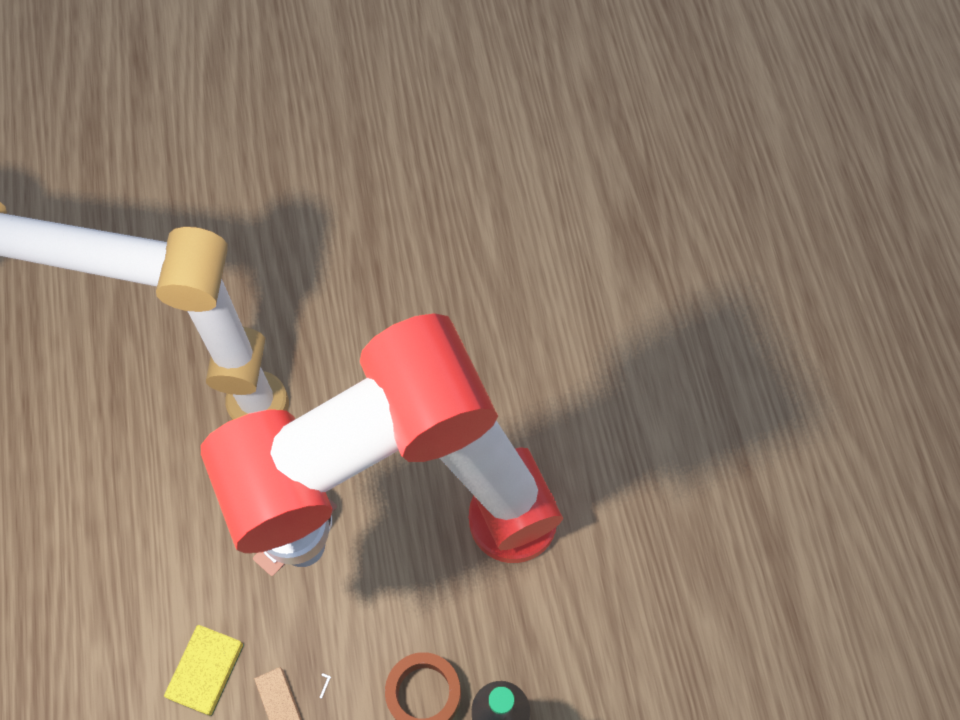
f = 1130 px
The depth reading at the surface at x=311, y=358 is 186 cm.
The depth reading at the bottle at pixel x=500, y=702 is 135 cm.
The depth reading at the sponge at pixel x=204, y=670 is 163 cm.
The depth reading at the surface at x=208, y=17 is 215 cm.
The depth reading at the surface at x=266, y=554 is 133 cm.
